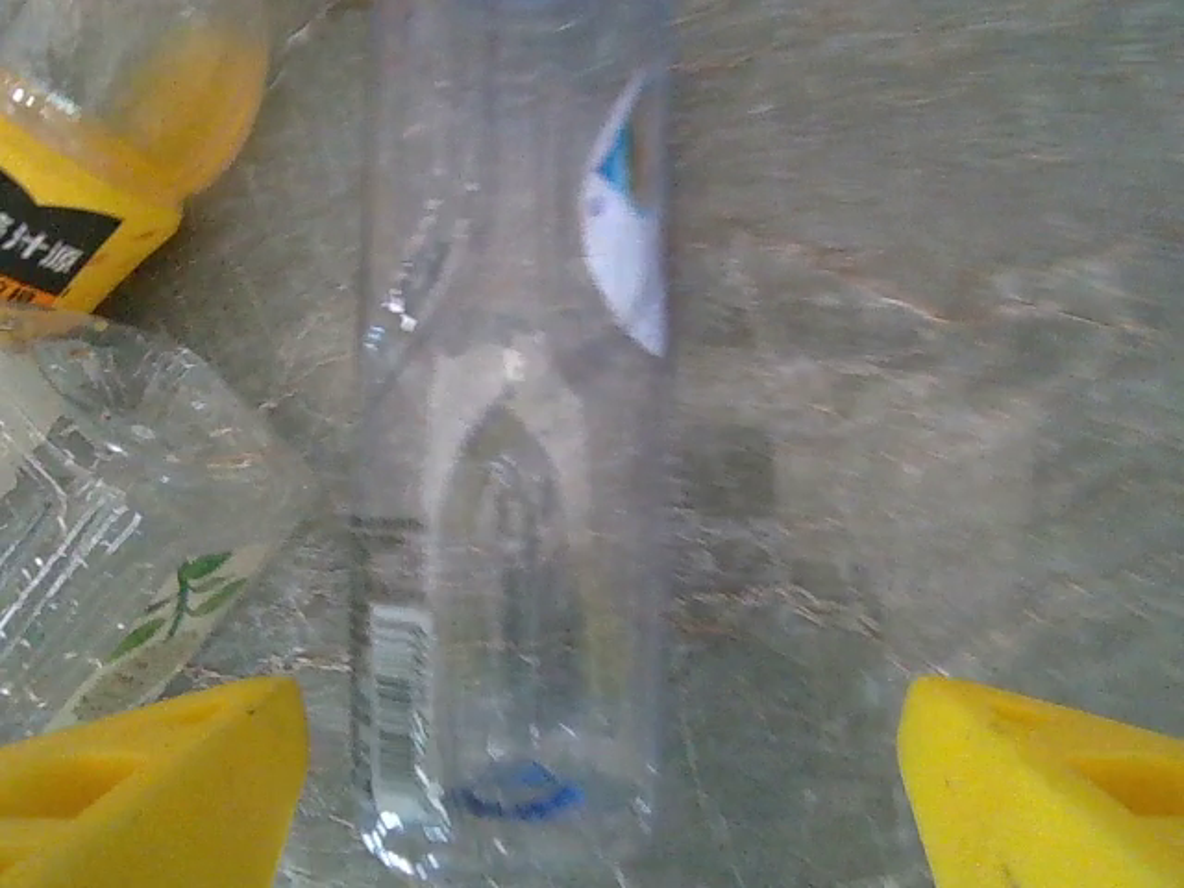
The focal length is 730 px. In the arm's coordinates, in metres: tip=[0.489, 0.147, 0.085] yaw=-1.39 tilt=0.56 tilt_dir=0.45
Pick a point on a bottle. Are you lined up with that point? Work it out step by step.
Bottle: pixel (507, 517)
Going straight down, the gripper lands at: (649, 627)
Gap right in the picture ≈ -0.018 m
Gap up in the picture ≈ 0.025 m
Picture right, in the arm's axes = (cos(yaw), sin(yaw)) = (cos(-1.39), sin(-1.39)) = (0.180, -0.984)
Picture up, in the arm's axes = (-sin(yaw), cos(yaw)) = (0.984, 0.180)
Move = gap right × picture right + gap up × picture up = -0.018 × (0.180, -0.984) + 0.025 × (0.984, 0.180) = (0.021, 0.022) m
Goal = tip + move = (0.489, 0.147) + (0.021, 0.022) = (0.510, 0.169) m
Distance to move = √(0.021² + 0.022²) = 0.030 m
Lined up (within 0.02 m)? 0.030 ≥ 0.02, so no
